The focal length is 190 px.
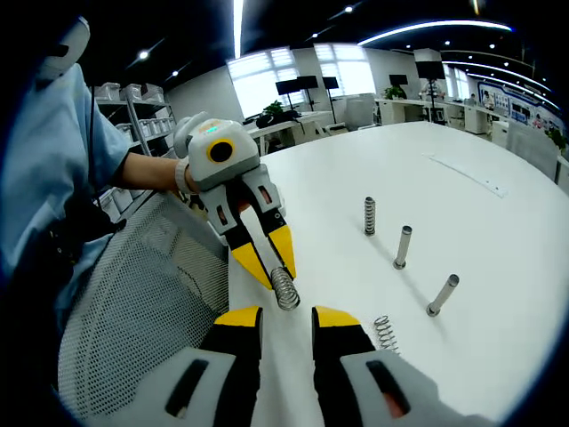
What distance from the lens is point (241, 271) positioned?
269 millimetres

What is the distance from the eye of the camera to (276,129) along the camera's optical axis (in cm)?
196.4

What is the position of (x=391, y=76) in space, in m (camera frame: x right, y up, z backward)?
(2.859, 3.950, -3.448)

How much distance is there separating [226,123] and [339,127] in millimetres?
2364

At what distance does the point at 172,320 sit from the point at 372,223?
312 millimetres

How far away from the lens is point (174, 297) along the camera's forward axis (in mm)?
220

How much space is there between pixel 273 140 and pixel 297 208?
3.479 metres

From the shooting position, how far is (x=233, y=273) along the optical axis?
0.269 metres

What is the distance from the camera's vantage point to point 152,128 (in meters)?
1.731

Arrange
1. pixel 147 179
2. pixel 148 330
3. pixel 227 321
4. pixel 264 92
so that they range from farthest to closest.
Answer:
pixel 264 92 > pixel 147 179 > pixel 148 330 > pixel 227 321

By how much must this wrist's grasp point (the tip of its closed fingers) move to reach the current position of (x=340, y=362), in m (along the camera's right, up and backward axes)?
(0.016, 0.008, 0.072)

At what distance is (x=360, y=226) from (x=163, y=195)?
0.334 meters

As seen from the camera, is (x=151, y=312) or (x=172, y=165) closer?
(x=151, y=312)

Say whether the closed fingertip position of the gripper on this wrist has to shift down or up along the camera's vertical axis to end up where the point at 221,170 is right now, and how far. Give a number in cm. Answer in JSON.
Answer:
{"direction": "up", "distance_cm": 11.4}

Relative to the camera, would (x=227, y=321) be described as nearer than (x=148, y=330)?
Yes

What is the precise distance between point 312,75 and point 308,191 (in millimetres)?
4729

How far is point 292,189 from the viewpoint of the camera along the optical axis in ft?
1.463

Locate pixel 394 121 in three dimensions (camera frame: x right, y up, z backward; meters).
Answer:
(2.107, 1.954, -2.915)

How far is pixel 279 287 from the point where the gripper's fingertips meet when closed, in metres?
0.022

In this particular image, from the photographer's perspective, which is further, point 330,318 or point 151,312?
point 151,312

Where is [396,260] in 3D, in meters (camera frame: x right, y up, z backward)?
(0.134, -0.050, -0.200)

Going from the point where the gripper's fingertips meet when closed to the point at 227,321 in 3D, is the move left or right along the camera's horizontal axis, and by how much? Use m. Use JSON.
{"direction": "left", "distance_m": 0.035}

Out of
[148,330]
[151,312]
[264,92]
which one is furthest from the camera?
[264,92]

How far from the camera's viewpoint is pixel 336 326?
79 millimetres

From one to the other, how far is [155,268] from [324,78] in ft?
15.888

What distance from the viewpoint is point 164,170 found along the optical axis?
0.246 metres

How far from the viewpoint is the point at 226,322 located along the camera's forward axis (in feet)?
0.265
